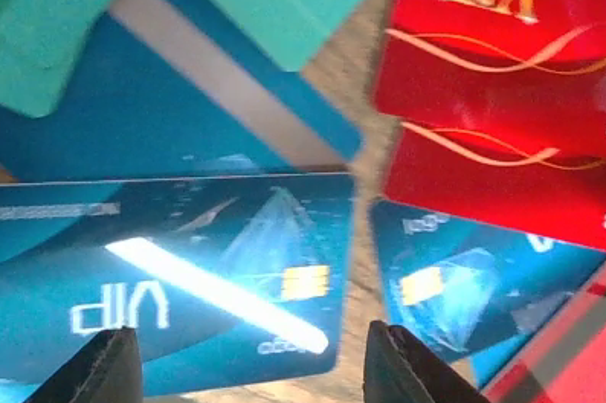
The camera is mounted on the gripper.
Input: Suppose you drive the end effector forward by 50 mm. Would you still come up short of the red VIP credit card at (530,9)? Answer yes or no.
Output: yes
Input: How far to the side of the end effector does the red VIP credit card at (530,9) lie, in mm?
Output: right: 67 mm
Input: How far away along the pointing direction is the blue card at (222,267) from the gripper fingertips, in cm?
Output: 4.1 cm
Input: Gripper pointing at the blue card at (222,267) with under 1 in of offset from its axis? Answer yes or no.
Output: yes
